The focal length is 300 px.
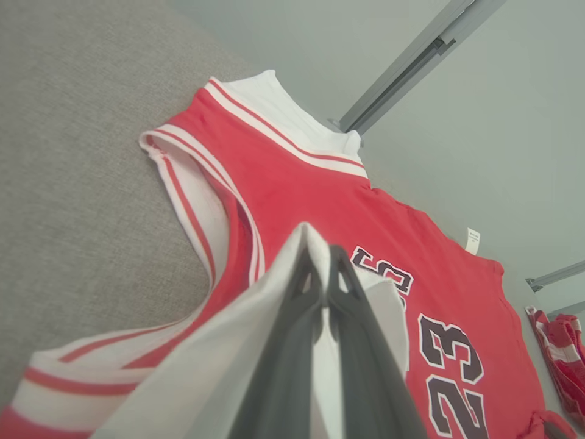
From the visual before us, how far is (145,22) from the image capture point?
0.801 feet

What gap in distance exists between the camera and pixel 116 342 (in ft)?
0.405

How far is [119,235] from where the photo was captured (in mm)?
144

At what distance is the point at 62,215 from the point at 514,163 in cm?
83.8

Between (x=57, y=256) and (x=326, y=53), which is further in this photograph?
(x=326, y=53)

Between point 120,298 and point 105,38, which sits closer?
point 120,298

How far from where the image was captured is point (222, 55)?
28.8 centimetres

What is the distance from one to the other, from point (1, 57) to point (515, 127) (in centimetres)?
78.0

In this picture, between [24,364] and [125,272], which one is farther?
[125,272]

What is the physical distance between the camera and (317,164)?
0.252 m

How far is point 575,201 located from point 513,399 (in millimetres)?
765

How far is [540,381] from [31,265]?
0.482 meters

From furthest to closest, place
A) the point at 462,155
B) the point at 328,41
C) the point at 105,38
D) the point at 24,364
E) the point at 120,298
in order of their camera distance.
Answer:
the point at 462,155, the point at 328,41, the point at 105,38, the point at 120,298, the point at 24,364

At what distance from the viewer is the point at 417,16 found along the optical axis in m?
0.471

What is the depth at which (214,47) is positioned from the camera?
28.9 centimetres

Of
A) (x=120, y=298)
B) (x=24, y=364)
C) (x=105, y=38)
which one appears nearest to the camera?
(x=24, y=364)

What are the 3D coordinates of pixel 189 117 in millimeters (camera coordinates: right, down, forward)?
(-63, -63, 191)

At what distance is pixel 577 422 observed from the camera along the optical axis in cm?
32.3

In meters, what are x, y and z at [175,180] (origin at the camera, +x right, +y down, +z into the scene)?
(-0.063, -0.021, 0.170)

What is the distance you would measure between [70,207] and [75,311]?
0.150ft

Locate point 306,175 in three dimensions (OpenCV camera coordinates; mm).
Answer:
(11, -34, 237)

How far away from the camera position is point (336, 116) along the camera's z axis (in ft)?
2.134

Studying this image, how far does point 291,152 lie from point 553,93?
62.9 centimetres
